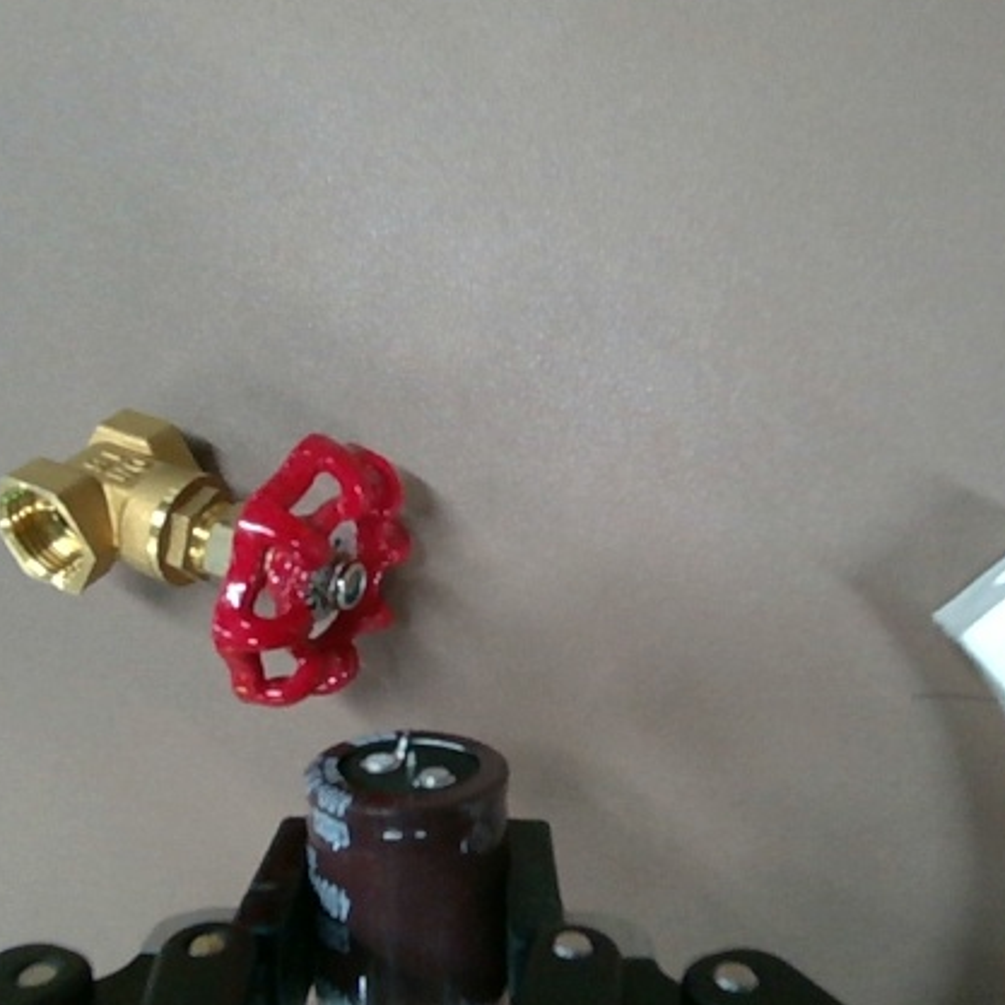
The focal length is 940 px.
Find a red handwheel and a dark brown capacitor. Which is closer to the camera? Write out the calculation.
Red handwheel: pixel (266, 557), depth ≈ 15.6 cm
Dark brown capacitor: pixel (406, 890), depth ≈ 12.4 cm
Comparison: 12.4 < 15.6
Closer to the camera: dark brown capacitor
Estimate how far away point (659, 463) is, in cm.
18.3
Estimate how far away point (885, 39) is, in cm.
17.0
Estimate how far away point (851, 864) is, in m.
0.178
